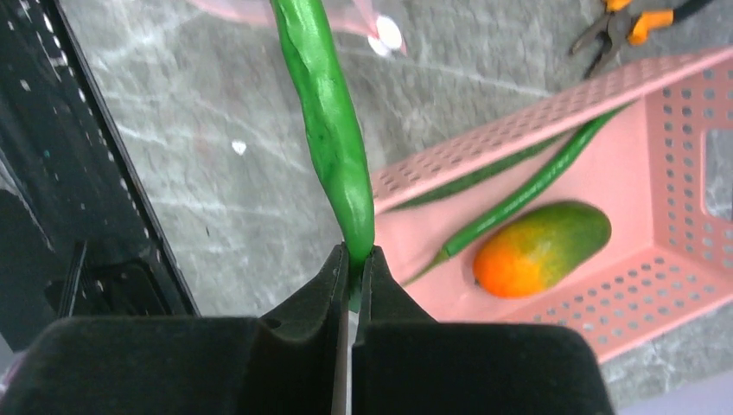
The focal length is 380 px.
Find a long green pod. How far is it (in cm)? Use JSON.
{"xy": [306, 38], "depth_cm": 12.2}
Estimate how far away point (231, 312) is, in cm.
31.2
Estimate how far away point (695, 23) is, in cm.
30.9
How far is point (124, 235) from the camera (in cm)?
27.2
